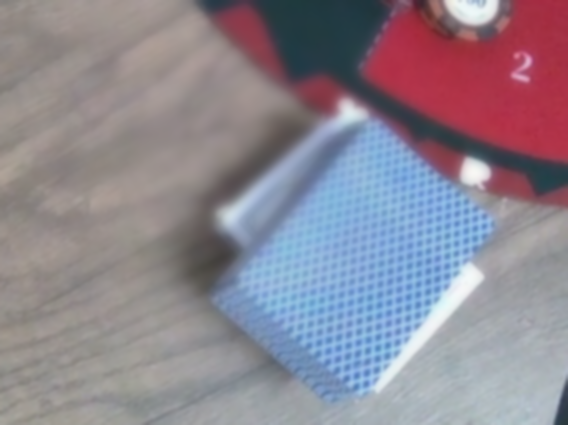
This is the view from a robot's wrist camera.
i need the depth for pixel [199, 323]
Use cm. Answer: 33.5 cm
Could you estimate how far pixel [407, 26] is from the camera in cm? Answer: 37.4 cm
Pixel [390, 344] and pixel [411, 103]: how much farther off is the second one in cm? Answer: 6.0 cm
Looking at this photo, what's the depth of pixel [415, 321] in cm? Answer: 31.2 cm
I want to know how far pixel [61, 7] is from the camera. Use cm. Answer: 33.8 cm
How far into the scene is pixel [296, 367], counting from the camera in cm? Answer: 31.8 cm
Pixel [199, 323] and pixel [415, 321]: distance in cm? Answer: 8.4 cm
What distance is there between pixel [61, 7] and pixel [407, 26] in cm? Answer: 15.5 cm
